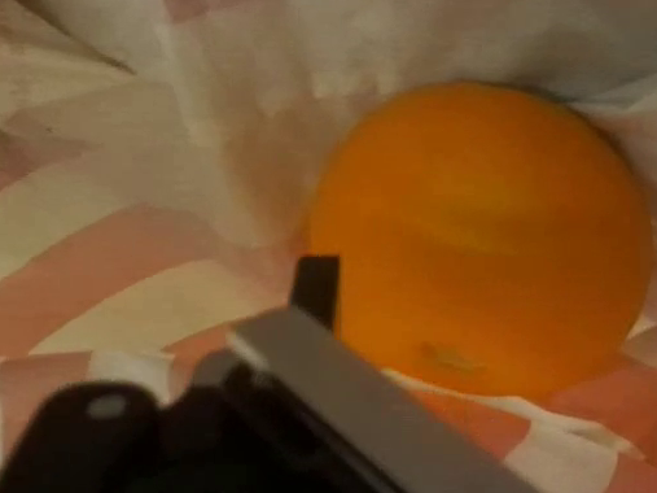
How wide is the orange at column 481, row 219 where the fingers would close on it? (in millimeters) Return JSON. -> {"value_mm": 77}
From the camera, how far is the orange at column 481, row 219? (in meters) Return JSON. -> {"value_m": 0.201}
